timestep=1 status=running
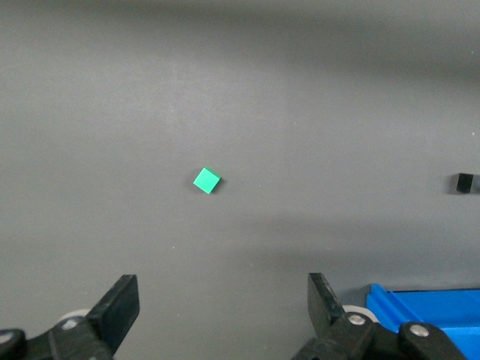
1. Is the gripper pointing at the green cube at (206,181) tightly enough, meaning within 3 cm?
no
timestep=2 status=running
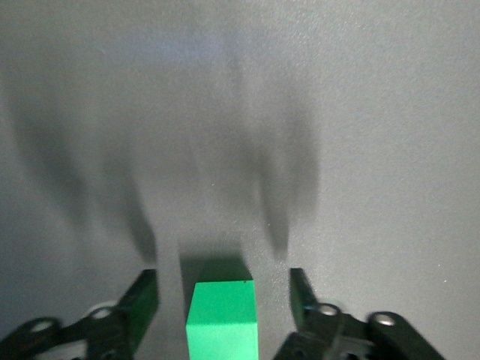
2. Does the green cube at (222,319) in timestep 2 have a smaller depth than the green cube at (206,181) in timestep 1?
yes
